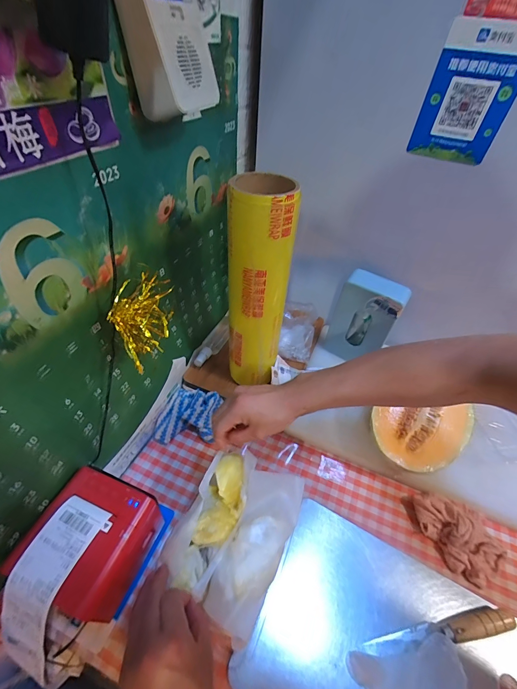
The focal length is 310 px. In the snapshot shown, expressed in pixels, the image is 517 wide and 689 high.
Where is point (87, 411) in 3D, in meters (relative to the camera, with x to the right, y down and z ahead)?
(-0.226, 0.089, 0.405)

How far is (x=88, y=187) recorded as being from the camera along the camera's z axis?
1.018 feet

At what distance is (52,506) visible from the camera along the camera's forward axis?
0.371 meters

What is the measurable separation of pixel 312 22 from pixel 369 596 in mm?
801

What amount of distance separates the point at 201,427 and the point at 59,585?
274 mm

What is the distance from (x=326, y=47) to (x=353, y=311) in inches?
16.13

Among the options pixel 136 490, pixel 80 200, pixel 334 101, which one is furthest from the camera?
pixel 334 101

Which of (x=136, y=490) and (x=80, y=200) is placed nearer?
(x=80, y=200)

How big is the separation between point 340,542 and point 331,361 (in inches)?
14.17

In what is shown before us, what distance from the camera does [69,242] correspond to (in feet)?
1.025

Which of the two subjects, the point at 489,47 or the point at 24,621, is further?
the point at 489,47

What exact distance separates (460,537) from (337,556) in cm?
18.2

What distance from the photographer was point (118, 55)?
297 millimetres

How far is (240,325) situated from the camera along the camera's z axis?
499mm

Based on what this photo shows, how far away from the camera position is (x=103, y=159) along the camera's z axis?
32.1cm

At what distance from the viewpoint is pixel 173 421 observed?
0.553 m

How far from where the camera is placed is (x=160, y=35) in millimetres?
283

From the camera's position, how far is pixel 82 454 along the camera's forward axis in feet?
1.369

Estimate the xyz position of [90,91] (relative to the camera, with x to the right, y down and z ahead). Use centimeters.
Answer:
(-15.6, -23.6, 28.5)

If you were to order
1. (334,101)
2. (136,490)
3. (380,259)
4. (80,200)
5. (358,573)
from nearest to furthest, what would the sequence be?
(80,200), (136,490), (358,573), (334,101), (380,259)

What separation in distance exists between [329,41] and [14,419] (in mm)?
623

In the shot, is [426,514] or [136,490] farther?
[426,514]

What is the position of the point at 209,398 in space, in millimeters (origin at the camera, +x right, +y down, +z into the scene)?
(-93, 102, 581)
